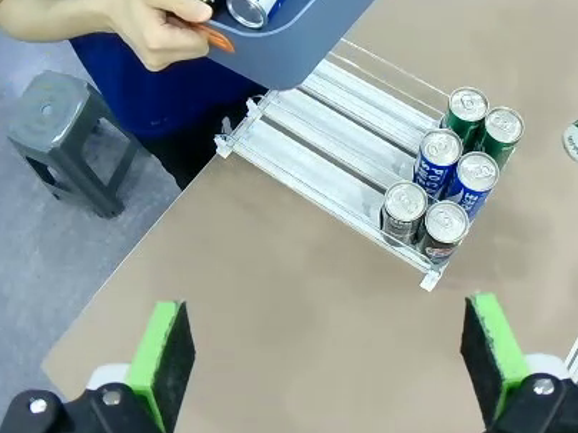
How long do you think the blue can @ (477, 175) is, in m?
0.072

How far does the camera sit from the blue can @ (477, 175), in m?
0.593

